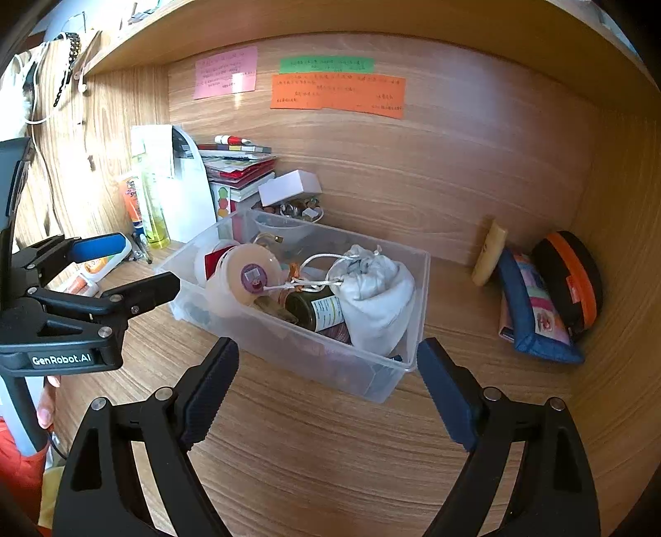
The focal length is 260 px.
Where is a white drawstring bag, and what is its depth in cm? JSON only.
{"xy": [375, 293], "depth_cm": 21.0}
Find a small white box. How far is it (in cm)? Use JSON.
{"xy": [294, 183], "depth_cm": 33.6}
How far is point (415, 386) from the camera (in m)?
0.22
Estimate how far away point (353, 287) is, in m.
0.20
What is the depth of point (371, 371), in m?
0.17
